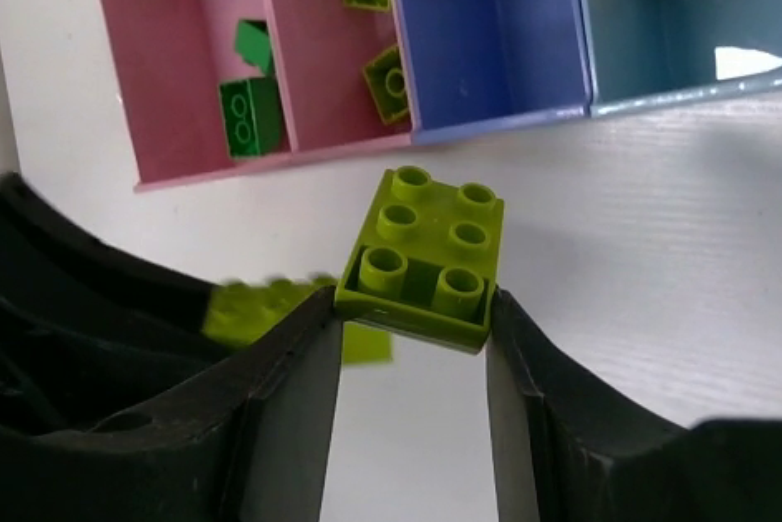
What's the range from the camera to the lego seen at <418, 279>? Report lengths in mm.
140 mm
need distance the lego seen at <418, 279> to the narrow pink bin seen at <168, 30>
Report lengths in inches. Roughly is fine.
14 in
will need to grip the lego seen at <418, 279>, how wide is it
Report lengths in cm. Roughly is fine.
3 cm
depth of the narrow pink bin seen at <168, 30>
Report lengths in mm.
411 mm
